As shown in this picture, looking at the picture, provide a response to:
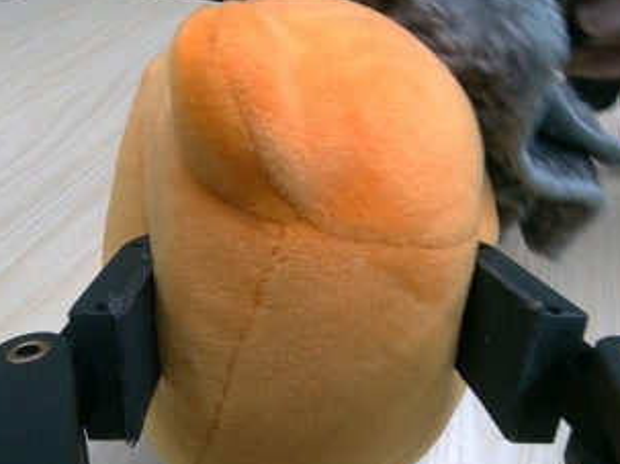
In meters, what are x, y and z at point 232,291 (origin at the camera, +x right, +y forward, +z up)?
(-0.012, 0.070, -0.009)

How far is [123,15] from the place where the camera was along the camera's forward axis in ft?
1.407

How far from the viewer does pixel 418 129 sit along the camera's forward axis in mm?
73

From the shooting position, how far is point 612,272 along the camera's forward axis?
0.236 metres

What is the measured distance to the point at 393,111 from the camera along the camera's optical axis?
0.072 m

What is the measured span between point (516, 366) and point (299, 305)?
34 mm

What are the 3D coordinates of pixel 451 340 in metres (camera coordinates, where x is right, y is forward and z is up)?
(0.025, 0.082, -0.019)

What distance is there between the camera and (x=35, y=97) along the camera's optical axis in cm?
30.9

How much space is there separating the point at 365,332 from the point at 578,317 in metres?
0.030

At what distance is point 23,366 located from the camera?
0.059 meters

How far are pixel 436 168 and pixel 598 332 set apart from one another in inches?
7.10

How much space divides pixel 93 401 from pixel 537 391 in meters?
0.068

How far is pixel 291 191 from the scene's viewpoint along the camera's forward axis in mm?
67

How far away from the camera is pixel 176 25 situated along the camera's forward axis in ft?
1.370

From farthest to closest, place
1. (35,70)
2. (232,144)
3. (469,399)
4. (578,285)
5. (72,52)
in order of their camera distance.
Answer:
1. (72,52)
2. (35,70)
3. (578,285)
4. (469,399)
5. (232,144)

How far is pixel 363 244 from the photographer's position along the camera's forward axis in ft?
0.228

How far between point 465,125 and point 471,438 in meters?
0.133

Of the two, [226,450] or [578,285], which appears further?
[578,285]

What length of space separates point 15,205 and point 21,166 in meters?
0.036

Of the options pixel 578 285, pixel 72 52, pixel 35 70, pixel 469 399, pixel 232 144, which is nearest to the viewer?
pixel 232 144

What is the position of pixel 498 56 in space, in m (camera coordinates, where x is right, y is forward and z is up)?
(0.045, 0.113, 0.043)

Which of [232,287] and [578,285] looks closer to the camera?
[232,287]
